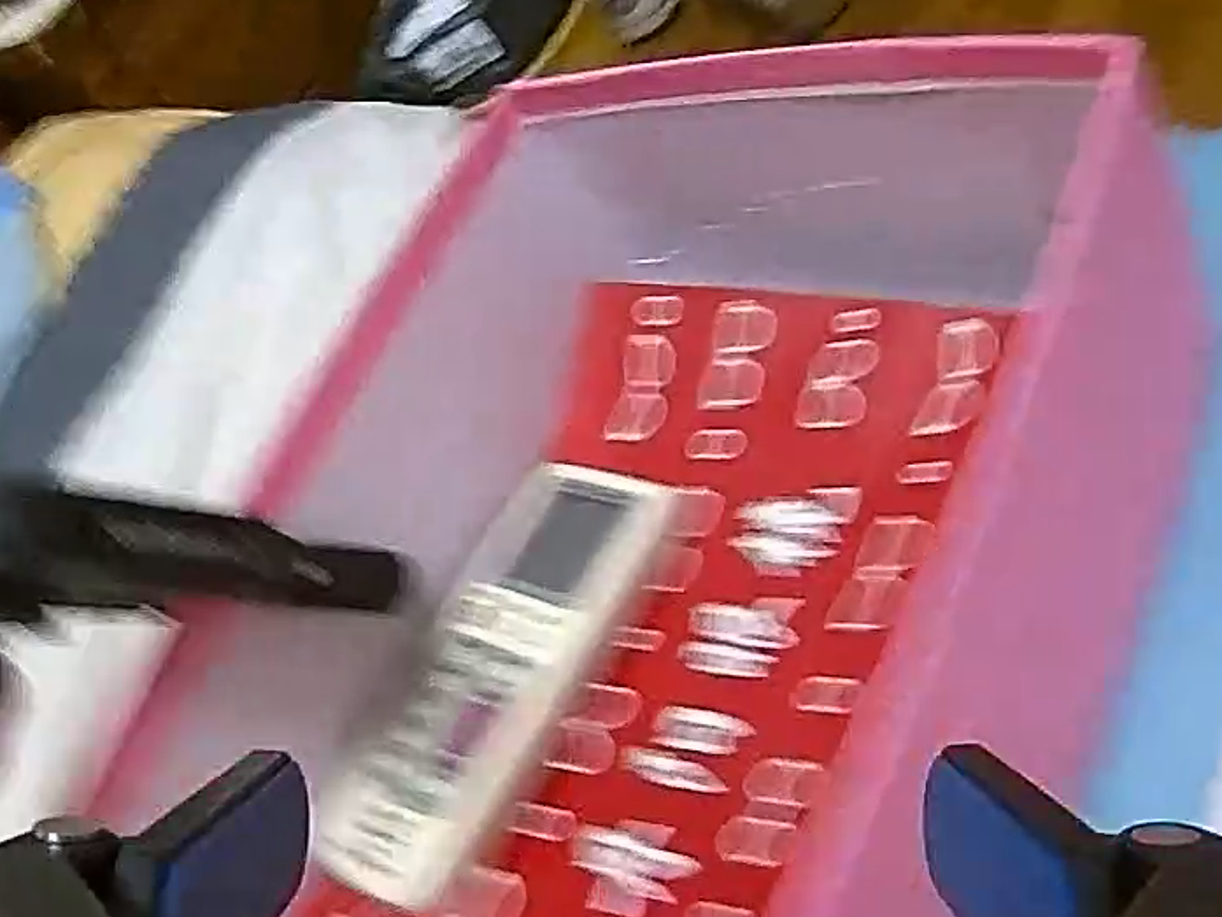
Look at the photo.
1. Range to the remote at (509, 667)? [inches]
14.7
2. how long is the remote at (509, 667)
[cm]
14.6
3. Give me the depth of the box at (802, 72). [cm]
32.6
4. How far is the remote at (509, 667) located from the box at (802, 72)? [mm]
184
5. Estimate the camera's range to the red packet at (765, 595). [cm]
35.4
